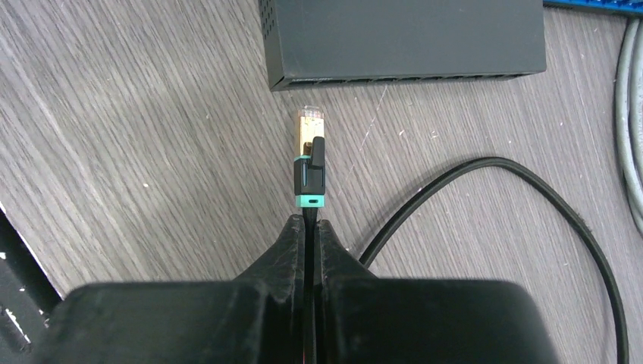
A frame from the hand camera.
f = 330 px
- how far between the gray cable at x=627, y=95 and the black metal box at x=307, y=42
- 10.4 inches
